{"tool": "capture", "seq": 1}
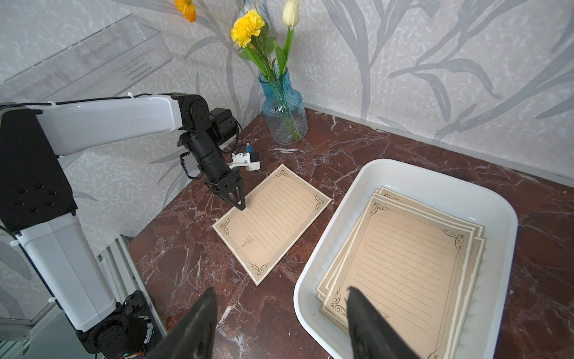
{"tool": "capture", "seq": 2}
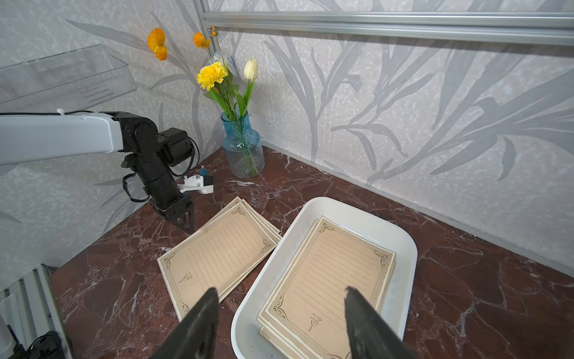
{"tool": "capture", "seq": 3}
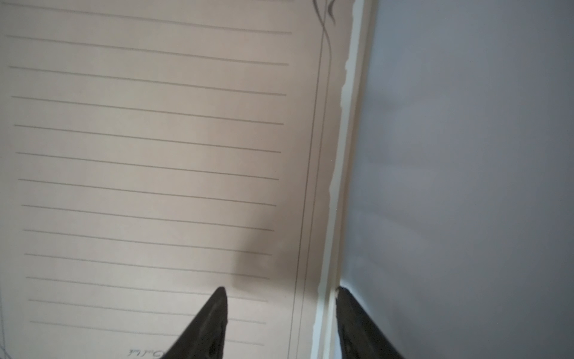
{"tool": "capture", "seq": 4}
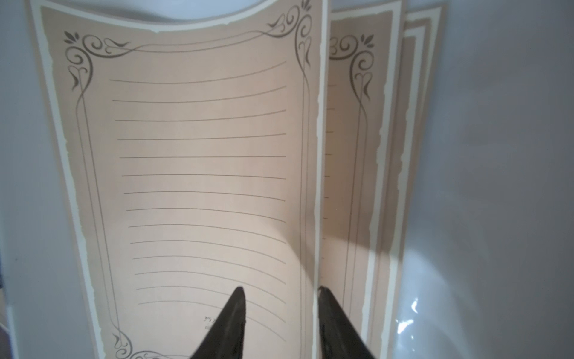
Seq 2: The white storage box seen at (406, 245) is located 16.8 inches from the end effector's fingertips.
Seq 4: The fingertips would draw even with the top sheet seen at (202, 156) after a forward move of 2.5 inches.
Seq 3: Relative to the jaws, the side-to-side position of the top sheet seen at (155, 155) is 2.3 inches left.
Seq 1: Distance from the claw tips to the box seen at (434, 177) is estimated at 16.9 inches.
